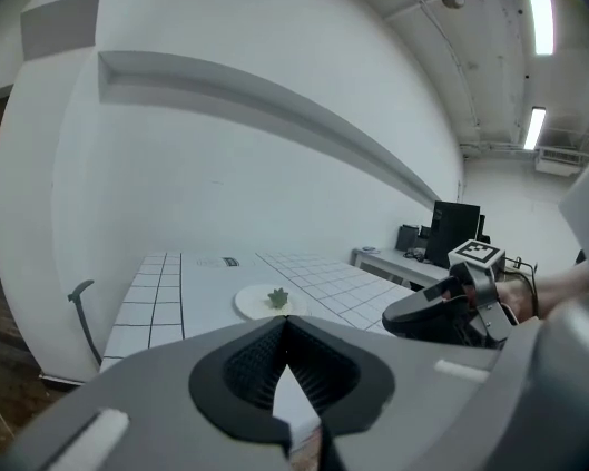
Using depth, how far is the spot at [314, 179] from the spot at [223, 109] in meters? Answer: 0.546 m
So which is further, the spot at [223, 109] or the spot at [314, 179]? Answer: the spot at [314, 179]
Does the spot at [252, 229] or the spot at [297, 213] sit farther from the camera? Answer: the spot at [297, 213]
I'd like the distance from the camera to the spot at [325, 131]. Report lengths in meters. Answer: 0.838 m
hey which is further back, the spot at [404, 190] or the spot at [415, 211] Answer: the spot at [415, 211]
